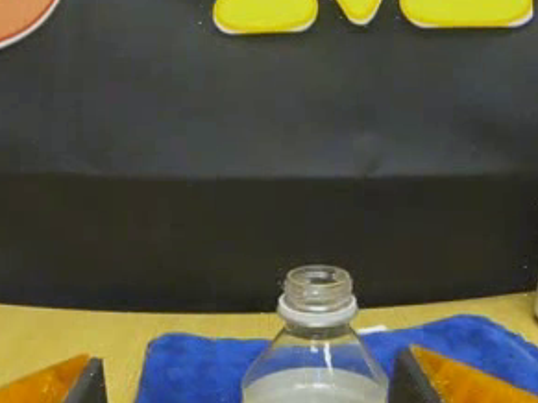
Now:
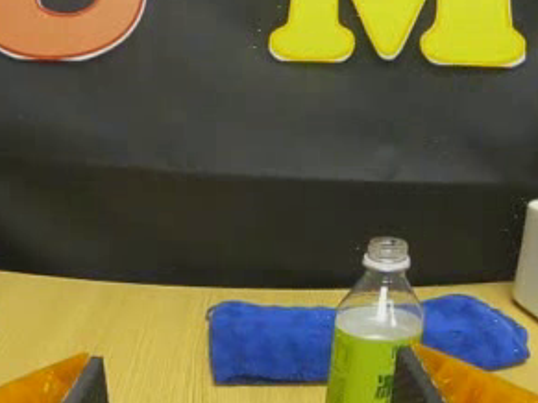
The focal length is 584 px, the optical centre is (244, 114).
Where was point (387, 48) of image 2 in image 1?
[359, 11]
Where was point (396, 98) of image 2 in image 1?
[375, 73]
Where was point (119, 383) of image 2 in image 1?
out of view
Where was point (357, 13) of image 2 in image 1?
out of view
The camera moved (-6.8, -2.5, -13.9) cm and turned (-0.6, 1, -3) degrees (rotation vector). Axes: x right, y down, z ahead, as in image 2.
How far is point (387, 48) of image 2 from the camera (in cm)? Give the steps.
Same point in image 1: (359, 11)
Lens distortion: too large to triangulate
Depth by eye ~ 69.6 cm
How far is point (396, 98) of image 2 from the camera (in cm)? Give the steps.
Same point in image 1: (375, 73)
Lens distortion: too large to triangulate
Depth by eye ~ 69.4 cm
